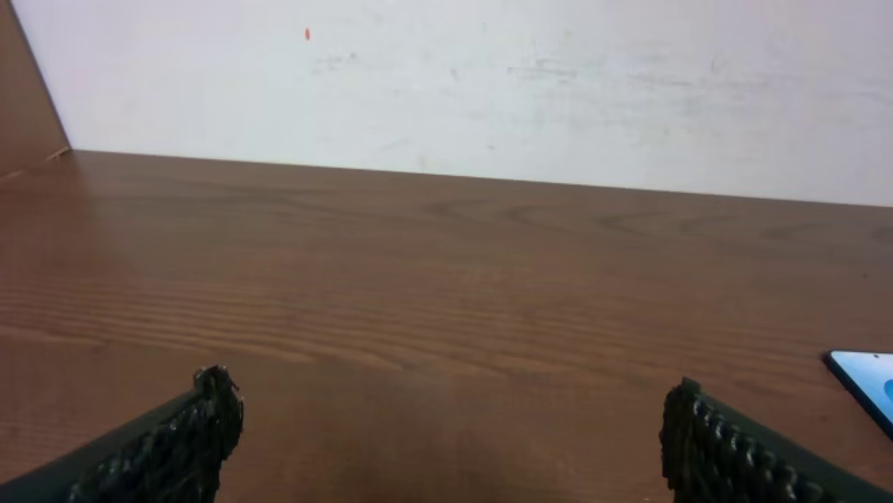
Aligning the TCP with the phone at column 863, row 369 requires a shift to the right.
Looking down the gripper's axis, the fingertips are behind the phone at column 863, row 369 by 7.4 inches.
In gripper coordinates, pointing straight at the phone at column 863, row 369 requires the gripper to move down.
